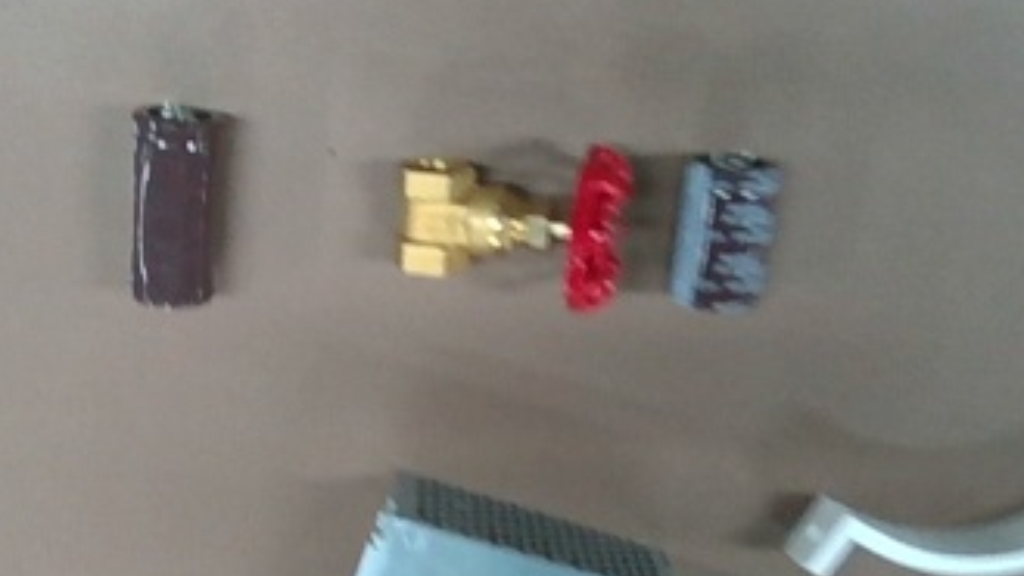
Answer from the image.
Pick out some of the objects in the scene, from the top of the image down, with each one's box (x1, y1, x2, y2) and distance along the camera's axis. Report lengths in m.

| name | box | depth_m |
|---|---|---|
| black cylindrical capacitor | [131, 103, 224, 308] | 0.383 |
| brass valve | [398, 159, 570, 277] | 0.388 |

